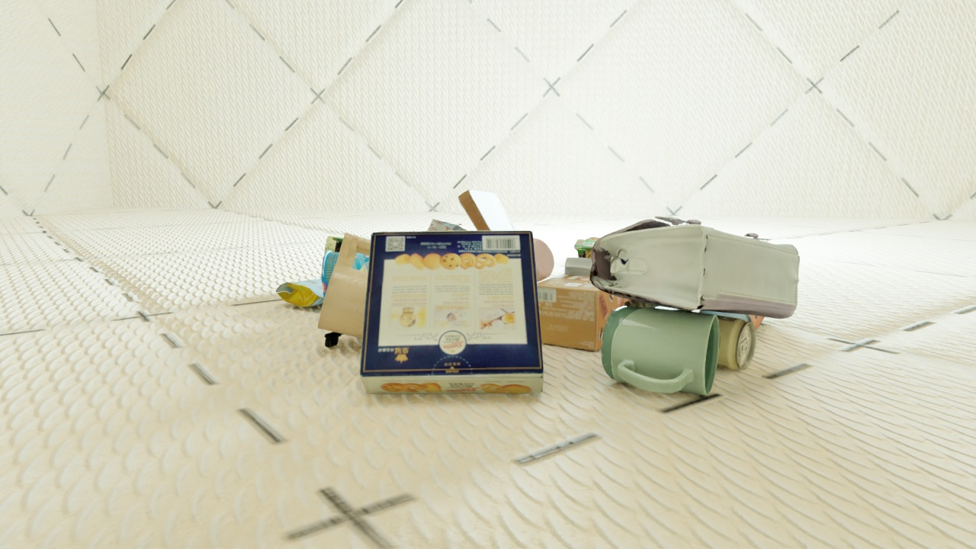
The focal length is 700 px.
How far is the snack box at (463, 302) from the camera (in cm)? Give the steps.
Edges: (364, 311), (540, 311)
Physical size ~ 18.4 cm
Apparent size = 540 - 364 = 176 px
Distance from the camera = focal length * physical size / apparent size = 700 * 18.4 / 176 = 73.2 cm
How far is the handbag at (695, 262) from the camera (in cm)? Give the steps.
Edges: (591, 254), (798, 278)
Physical size ~ 22.4 cm
Apparent size = sqrt((798 - 591)**2 + (278 - 254)**2) = 208 px
Distance from the camera = focal length * physical size / apparent size = 700 * 22.4 / 208 = 75.4 cm
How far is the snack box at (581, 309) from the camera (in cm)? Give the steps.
Edges: (538, 301), (625, 301)
Physical size ~ 11.2 cm
Apparent size = 625 - 538 = 87 px
Distance from the camera = focal length * physical size / apparent size = 700 * 11.2 / 87 = 90.1 cm
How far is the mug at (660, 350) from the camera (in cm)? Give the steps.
Edges: (601, 348), (718, 348)
Physical size ~ 11.9 cm
Apparent size = 718 - 601 = 117 px
Distance from the camera = focal length * physical size / apparent size = 700 * 11.9 / 117 = 71.2 cm
